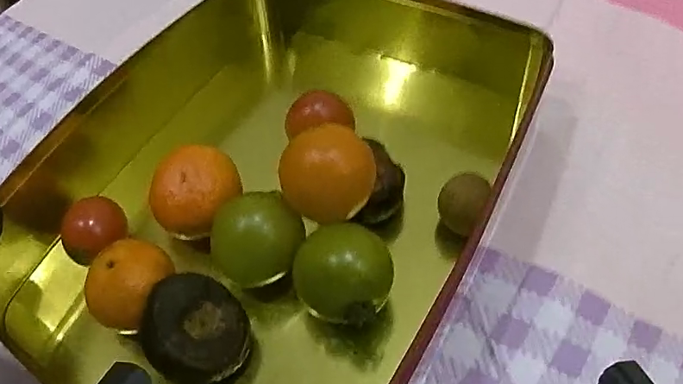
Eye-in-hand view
Would a coin placed midway between the green fruit near x=343, y=266 and the red tomato near x=94, y=223 be on the right of the red tomato near x=94, y=223 in the photo?
a. no
b. yes
=> b. yes
Suppose the image were accidentally flipped horizontally. Would the green fruit near x=343, y=266 then show up to the right or left of the red tomato near x=94, y=223?
a. right
b. left
=> b. left
If this photo were cropped to just its right half, would most of the gold metal tray near x=444, y=83 survive the crop?
a. yes
b. no
=> a. yes
